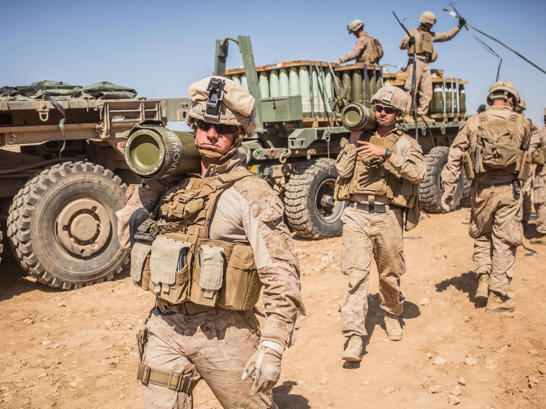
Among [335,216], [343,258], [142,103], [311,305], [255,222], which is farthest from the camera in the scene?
[335,216]

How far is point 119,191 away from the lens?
6.80 meters

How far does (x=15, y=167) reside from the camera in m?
6.45

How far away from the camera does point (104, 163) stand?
7405 millimetres

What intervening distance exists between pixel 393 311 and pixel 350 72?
598 cm

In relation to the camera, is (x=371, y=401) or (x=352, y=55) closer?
(x=371, y=401)

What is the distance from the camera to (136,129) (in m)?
2.49

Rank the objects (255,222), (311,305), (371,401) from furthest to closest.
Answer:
(311,305) → (371,401) → (255,222)

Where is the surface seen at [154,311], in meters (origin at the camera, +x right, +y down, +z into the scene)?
(-0.59, 0.54, 2.60)

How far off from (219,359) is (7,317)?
4.10 meters

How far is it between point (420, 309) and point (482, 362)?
51.3 inches

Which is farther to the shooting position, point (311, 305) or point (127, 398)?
point (311, 305)

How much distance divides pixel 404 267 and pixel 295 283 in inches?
101

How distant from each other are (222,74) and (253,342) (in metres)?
7.31

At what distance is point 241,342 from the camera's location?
8.11ft

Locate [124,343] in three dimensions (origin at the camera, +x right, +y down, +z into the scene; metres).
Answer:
(-1.40, 1.32, 4.91)

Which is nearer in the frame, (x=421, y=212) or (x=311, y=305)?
(x=311, y=305)

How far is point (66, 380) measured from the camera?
165 inches

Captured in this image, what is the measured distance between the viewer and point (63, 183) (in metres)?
6.27

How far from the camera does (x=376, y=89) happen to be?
10.1 meters

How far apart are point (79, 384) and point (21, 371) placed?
0.63 meters

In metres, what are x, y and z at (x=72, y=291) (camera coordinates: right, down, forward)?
(-2.45, 1.07, 6.36)

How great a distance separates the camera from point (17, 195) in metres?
6.11
